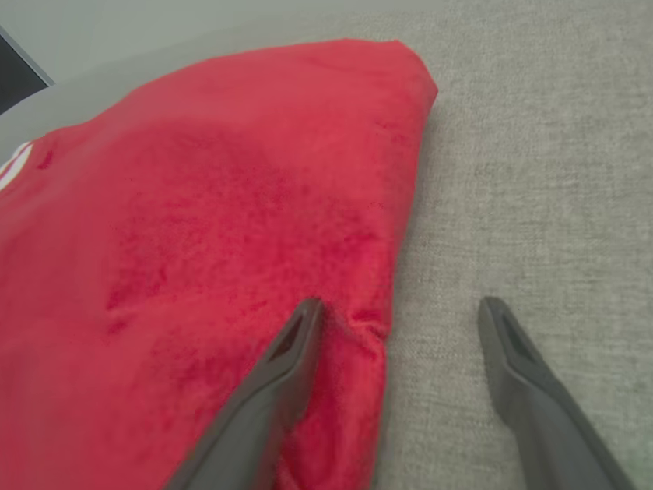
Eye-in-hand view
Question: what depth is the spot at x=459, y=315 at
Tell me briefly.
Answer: 94 millimeters, roughly.

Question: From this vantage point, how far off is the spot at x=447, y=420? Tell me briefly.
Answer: 81 millimeters.

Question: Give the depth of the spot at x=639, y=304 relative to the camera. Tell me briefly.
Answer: It's 76 millimeters away.

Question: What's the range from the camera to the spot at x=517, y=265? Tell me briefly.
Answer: Somewhere near 94 millimeters.

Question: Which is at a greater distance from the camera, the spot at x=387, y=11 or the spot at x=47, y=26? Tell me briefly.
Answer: The farther one is the spot at x=47, y=26.

